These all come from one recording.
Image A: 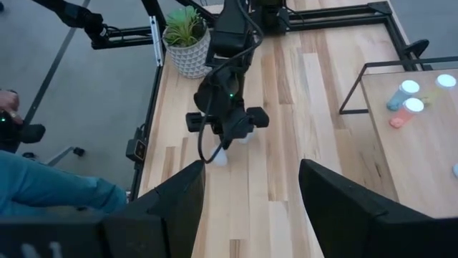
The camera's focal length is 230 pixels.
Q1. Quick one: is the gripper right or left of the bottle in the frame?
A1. left

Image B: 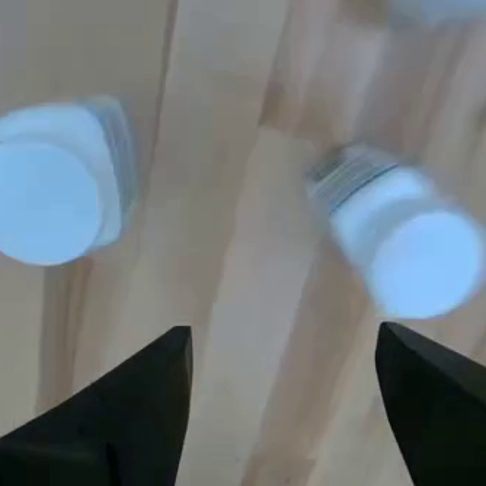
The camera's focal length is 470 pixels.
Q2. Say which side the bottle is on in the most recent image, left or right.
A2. right

